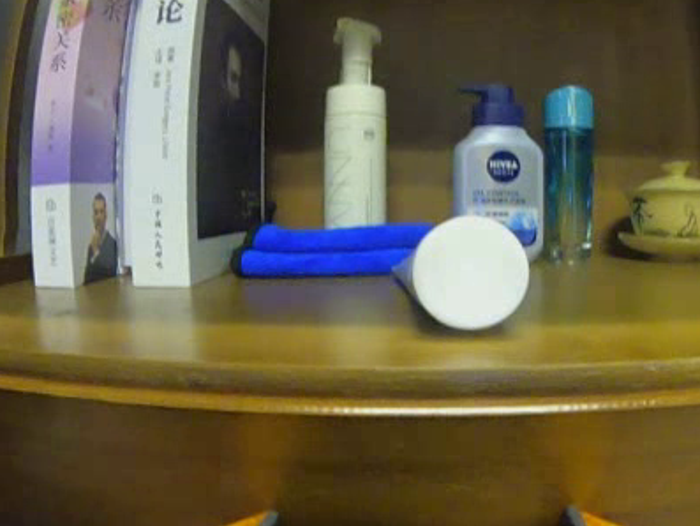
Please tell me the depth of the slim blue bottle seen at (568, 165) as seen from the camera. Depth: 37.2 centimetres.
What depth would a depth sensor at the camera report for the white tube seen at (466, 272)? 17.1 centimetres, roughly.
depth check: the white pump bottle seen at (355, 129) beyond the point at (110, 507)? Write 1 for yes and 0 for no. 1
